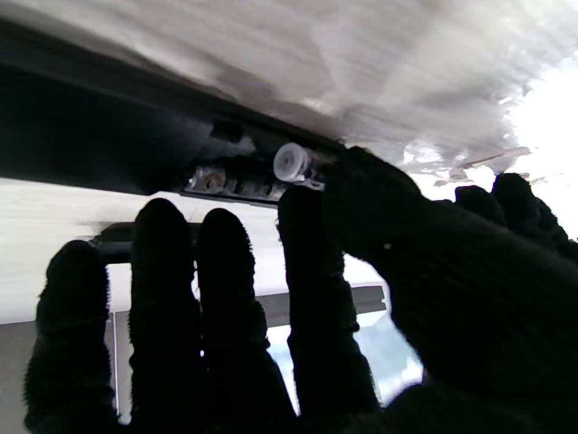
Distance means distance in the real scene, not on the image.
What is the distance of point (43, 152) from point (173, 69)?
0.035m

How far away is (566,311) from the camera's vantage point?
0.153 ft

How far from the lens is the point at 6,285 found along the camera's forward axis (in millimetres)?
192

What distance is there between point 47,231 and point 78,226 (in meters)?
0.014

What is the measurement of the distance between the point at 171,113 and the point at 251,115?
21mm

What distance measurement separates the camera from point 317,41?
0.072 metres

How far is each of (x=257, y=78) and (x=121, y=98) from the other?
3.1 centimetres

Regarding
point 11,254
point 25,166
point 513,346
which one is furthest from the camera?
point 11,254

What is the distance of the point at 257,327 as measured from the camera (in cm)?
10.0

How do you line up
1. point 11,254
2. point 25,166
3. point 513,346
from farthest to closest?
point 11,254, point 25,166, point 513,346

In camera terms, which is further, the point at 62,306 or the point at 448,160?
the point at 448,160

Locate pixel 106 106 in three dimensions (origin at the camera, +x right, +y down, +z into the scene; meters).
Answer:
(-0.036, -0.022, 0.063)

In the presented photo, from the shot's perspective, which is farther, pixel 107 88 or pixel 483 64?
pixel 483 64

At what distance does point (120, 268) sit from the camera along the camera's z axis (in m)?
0.215

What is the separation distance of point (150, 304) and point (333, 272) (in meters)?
0.055

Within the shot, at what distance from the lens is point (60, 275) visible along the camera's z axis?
8.6 centimetres

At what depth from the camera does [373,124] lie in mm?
110

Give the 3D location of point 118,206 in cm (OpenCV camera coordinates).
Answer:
(-6.7, -0.4, 12.5)

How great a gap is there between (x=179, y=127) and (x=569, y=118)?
0.150 meters

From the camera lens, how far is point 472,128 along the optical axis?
0.128 metres

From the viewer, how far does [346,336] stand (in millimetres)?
104

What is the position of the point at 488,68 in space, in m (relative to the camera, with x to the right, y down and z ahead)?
(0.054, -0.040, 0.096)

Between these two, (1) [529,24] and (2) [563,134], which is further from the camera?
(2) [563,134]
